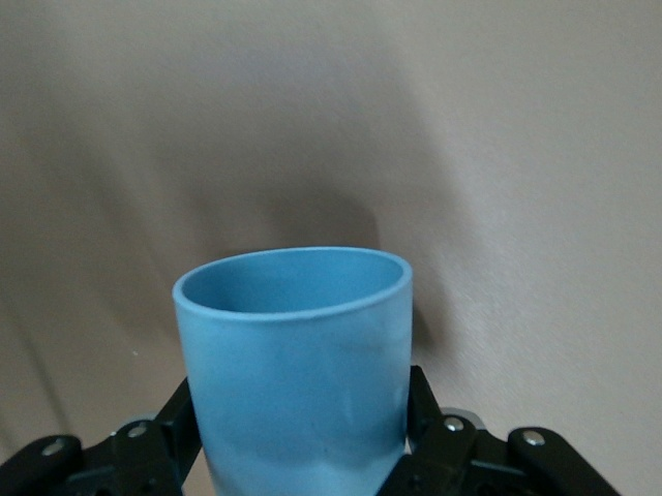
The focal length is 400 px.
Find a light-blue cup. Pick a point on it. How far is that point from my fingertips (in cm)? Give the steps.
Where the fingertips would meet: at (307, 395), depth ≈ 16.4 cm
Light-blue cup: at (295, 335), depth ≈ 10.4 cm
Ahead = object depth - fingertip depth = 10.4 - 16.4 = -6.0 cm
Right of the fingertips ≈ 0.1 cm
Down from the fingertips ≈ -3.8 cm
Total distance = √(ahead² + right² + down²) = √((-6.0)² + 0.1² + (-3.8)²) = 7.1 cm
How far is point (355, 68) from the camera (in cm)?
16.4
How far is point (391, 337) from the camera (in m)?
0.118
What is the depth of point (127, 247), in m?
0.182
